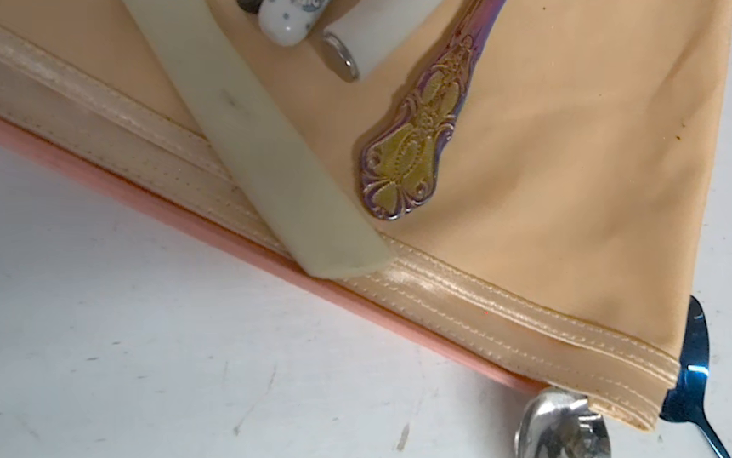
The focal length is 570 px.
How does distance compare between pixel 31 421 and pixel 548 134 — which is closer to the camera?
pixel 31 421

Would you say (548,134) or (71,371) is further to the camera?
(548,134)

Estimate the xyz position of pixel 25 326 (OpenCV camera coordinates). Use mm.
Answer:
(-87, 23, 178)

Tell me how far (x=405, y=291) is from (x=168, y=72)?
91 mm

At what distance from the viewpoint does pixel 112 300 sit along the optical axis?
18.2 centimetres

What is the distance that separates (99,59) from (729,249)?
0.795 ft

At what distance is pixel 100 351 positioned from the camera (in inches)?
7.13

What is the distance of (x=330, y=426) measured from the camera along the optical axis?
0.192 meters

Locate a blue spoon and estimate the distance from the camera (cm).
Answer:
(695, 377), 20.1 cm

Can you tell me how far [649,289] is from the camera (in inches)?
7.28

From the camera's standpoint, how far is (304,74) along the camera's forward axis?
0.187 meters

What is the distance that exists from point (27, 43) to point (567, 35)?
170 mm

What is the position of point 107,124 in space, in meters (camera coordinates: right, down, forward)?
(-0.069, -0.028, 0.177)

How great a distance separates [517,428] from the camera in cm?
20.0

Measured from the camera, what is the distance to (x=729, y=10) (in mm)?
198

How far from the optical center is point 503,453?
0.202 meters

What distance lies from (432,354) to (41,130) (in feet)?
0.421
